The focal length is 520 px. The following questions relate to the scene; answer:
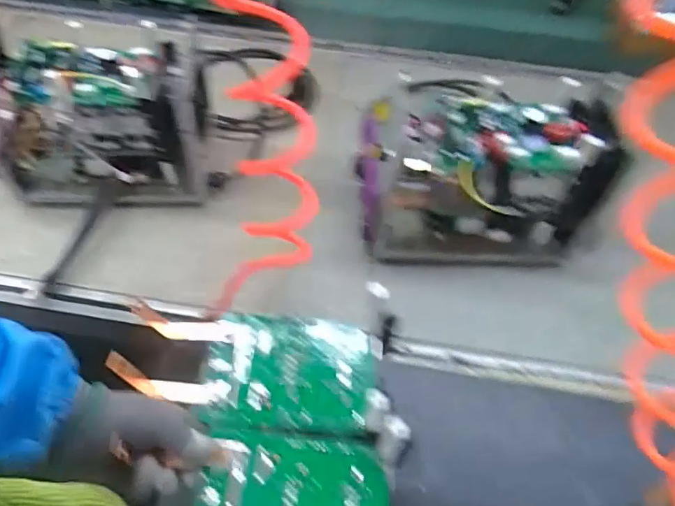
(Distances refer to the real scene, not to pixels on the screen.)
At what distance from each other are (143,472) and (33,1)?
1087 mm

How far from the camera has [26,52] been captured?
693 millimetres

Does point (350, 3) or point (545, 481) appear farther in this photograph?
point (350, 3)

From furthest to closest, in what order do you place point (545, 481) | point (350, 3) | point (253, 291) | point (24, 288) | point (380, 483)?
point (350, 3) → point (253, 291) → point (24, 288) → point (545, 481) → point (380, 483)

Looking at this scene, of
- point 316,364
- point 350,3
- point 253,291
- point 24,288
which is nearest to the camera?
point 316,364

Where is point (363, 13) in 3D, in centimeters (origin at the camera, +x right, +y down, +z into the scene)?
(5.4, -50.4, 108.9)

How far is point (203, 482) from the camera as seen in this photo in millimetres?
451

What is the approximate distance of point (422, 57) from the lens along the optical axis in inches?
41.03

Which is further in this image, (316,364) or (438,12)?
(438,12)

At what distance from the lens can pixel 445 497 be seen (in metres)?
0.565

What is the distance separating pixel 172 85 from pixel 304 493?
527mm

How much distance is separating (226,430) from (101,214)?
455 millimetres

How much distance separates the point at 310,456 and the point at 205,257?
0.377 m

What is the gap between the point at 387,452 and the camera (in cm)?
47.1

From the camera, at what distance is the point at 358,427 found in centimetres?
48.2

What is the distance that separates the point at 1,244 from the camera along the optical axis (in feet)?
2.585

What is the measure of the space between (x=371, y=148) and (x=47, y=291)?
479 mm

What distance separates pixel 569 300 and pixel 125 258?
641 millimetres

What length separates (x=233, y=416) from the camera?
49.1 cm

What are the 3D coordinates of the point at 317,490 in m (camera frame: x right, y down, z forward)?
(-0.018, 0.208, 0.452)

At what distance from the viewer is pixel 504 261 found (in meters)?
0.748

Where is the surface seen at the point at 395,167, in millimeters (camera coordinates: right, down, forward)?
(71, -105, 636)

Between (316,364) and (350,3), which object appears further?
(350,3)
